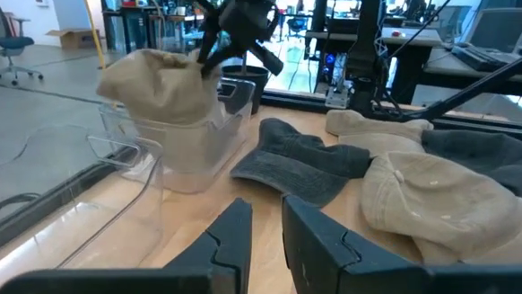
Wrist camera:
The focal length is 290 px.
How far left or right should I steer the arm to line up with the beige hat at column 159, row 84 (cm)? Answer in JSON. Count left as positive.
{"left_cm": 11.4}
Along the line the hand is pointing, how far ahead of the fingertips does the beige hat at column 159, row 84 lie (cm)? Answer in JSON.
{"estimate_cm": 29.0}
